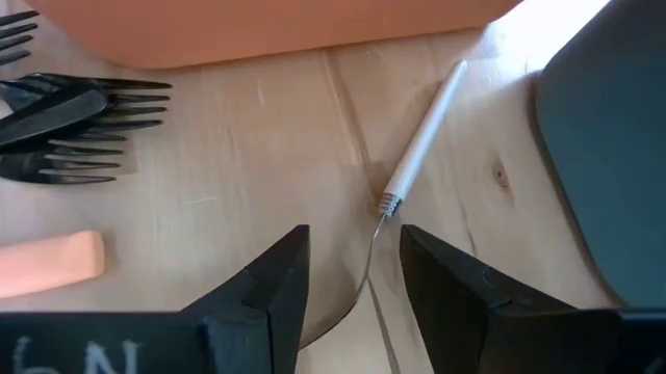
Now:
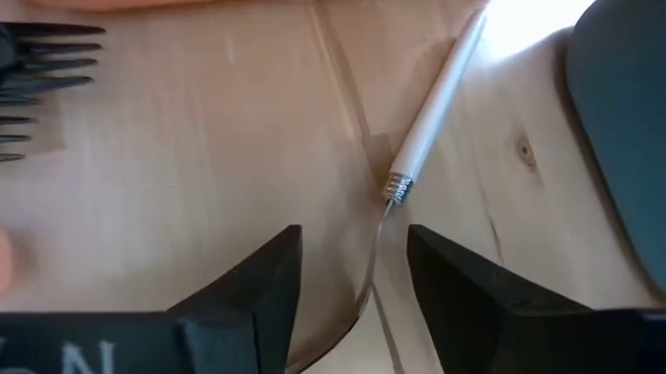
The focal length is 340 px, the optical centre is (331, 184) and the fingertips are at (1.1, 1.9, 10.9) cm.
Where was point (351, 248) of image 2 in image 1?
[352, 253]
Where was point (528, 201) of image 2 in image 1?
[501, 216]
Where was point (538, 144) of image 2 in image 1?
[511, 169]
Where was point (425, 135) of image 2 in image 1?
[414, 159]
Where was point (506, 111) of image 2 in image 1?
[484, 141]
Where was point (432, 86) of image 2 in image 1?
[421, 121]
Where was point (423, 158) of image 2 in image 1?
[411, 180]
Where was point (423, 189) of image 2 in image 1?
[412, 205]
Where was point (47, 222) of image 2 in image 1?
[126, 228]
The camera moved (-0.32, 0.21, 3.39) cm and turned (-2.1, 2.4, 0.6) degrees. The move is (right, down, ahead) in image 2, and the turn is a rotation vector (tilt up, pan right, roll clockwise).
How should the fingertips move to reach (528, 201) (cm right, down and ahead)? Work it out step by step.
In image 1: (501, 216)
Lens distortion: small
Corrected for the turn = (501, 216) rotated by (2.1, -2.4, -0.6) degrees = (483, 201)
Shift in x = 483 − 528 = -45 px
Pixels from centre = 483 − 331 = 152 px
Depth = (focal length × move right − pixels from centre × move ahead) / shift = (340 × (-0.32) − 152 × 3.39) / (-45) = (-108.8 − 515.28) / (-45) = -624.08 / (-45) = 13.9 cm
Right of the camera = (x − centre x) × depth / focal length = (528 − 331) × 13.9 / 340 = 8.1 cm
Down from the camera = (y − centre y) × depth / focal length = (201 − 184) × 13.9 / 340 = 0.7 cm
From the fingertips = (right, down, depth) − fingertips = (8.1, 0.7, 13.9) − (1.1, 1.9, 10.9) = (7.0, -1.2, 3.0) cm
Would the fingertips close on that exact spot? no
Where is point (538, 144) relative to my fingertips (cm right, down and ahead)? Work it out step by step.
In image 1: (511, 169)
Lens distortion: small
Corrected for the turn = (511, 169) rotated by (2.1, -2.4, -0.6) degrees = (493, 155)
Shift in x = 493 − 538 = -45 px
Pixels from centre = 493 − 331 = 162 px
Depth = (focal length × move right − pixels from centre × move ahead) / shift = (340 × (-0.32) − 162 × 3.39) / (-45) = (-108.8 − 549.18) / (-45) = -657.98 / (-45) = 14.6 cm
Right of the camera = (x − centre x) × depth / focal length = (538 − 331) × 14.6 / 340 = 8.9 cm
Down from the camera = (y − centre y) × depth / focal length = (144 − 184) × 14.6 / 340 = -1.7 cm
From the fingertips = (right, down, depth) − fingertips = (8.9, -1.7, 14.6) − (1.1, 1.9, 10.9) = (7.8, -3.6, 3.7) cm
Would the fingertips close on that exact spot? no
